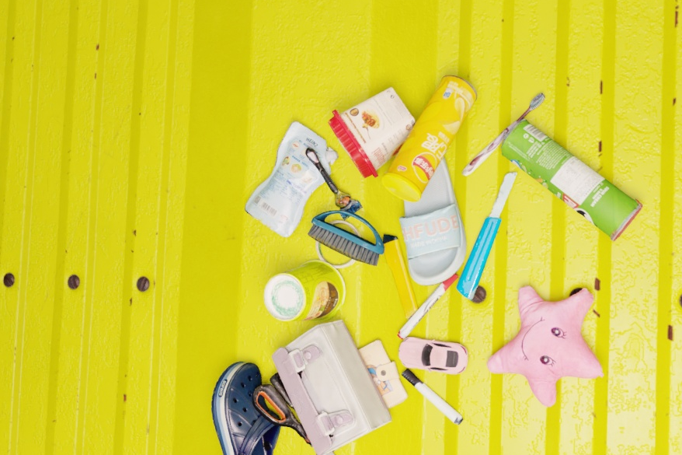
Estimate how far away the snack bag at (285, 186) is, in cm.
129.7
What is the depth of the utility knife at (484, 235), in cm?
119.3
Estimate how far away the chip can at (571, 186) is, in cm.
113.3
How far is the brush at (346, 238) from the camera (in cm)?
123.2
